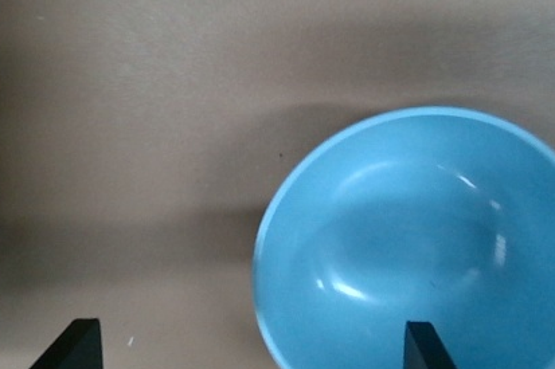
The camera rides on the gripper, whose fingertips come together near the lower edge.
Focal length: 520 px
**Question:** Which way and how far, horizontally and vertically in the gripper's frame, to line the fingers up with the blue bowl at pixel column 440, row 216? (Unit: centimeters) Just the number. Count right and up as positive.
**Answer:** [8.1, 2.8]

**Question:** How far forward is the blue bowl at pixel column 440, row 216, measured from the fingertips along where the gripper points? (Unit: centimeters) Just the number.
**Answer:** 7.6

